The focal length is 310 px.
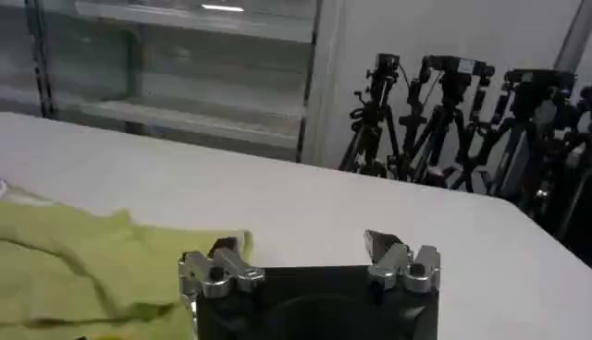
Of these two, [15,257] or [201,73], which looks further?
[201,73]

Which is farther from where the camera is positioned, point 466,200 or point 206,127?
point 206,127

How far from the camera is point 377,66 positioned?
108.9 centimetres

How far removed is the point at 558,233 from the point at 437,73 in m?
0.810

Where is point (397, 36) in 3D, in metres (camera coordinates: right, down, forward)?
(0.464, -0.663, 1.448)

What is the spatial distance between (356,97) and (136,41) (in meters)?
1.099

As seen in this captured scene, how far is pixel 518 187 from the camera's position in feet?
3.608

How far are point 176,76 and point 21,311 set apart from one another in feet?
4.723

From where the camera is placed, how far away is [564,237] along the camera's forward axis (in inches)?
43.58

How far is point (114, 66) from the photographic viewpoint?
1393mm

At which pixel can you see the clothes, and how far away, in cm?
[102,263], 29.1 cm

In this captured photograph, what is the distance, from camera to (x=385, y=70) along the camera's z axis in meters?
1.008

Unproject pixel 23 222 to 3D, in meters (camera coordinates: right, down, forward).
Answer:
(-0.300, 0.050, 0.329)

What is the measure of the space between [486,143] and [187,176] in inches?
48.11

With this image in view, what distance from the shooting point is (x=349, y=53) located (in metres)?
1.490

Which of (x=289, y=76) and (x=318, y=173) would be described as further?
(x=289, y=76)

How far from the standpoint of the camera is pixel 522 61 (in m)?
1.416

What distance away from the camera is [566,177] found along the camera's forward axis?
111.4 centimetres
